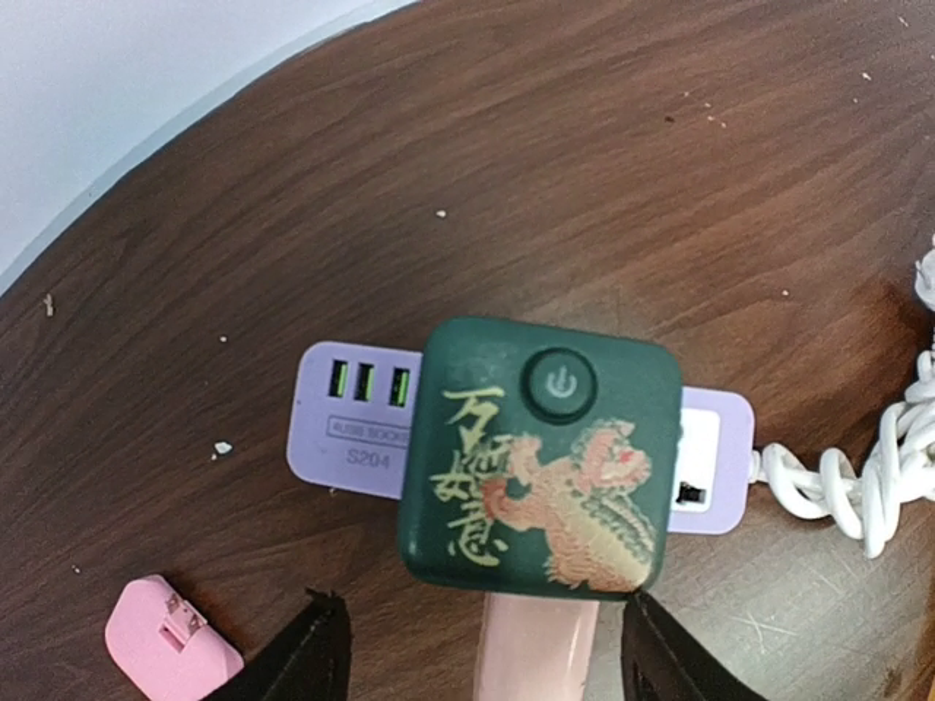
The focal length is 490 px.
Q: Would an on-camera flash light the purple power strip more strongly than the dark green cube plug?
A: No
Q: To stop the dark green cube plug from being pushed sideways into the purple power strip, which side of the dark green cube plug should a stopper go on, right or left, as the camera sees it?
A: Left
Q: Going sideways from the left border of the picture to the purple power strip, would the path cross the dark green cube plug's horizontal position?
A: No
